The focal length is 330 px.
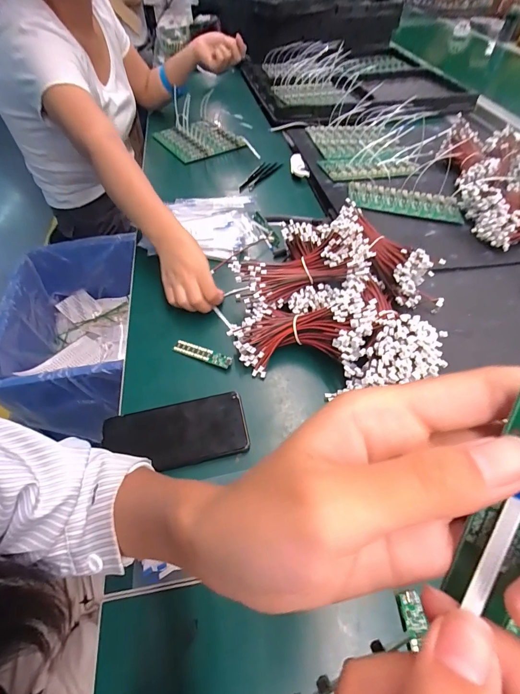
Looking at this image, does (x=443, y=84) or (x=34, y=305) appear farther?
(x=443, y=84)

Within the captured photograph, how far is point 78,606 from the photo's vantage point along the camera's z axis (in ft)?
1.27

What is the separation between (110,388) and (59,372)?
0.291 ft

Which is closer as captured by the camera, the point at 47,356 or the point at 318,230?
the point at 318,230

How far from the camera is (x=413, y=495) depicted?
0.288 ft

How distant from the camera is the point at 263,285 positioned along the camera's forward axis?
1.409ft

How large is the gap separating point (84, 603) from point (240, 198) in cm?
66.2

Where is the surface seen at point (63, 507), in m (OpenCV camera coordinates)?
(-0.134, 0.110, 0.228)

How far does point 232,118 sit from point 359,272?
555mm

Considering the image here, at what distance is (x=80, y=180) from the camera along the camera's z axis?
0.77 meters

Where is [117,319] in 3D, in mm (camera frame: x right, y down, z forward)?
(-369, -71, 861)

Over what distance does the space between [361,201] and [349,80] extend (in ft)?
1.93

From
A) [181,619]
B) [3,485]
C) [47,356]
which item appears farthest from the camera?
[47,356]

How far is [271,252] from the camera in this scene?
1.870 feet

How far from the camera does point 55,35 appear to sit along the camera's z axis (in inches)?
21.46

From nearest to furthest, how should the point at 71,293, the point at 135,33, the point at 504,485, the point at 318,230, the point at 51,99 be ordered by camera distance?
the point at 504,485, the point at 318,230, the point at 51,99, the point at 71,293, the point at 135,33

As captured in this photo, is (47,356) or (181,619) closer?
(181,619)

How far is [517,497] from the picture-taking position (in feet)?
0.30

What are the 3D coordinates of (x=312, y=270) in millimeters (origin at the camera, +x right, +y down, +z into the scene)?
(68, -98, 430)

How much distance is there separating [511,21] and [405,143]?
1182 mm

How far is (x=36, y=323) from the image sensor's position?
774mm

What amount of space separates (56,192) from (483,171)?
0.91 metres

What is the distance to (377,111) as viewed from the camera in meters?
0.75
